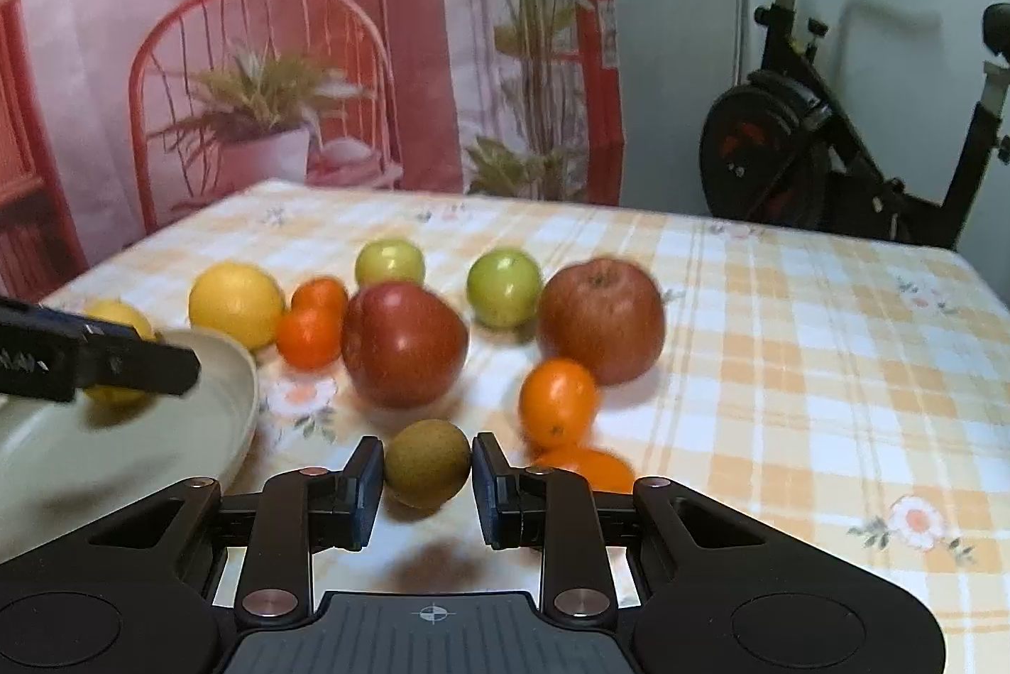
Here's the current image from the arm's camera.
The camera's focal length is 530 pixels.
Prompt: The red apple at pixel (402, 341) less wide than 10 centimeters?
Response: yes

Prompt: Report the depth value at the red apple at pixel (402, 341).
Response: 23.2 centimeters or so.

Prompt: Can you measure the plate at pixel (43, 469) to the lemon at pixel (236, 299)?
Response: About 15.6 centimeters, straight-line.

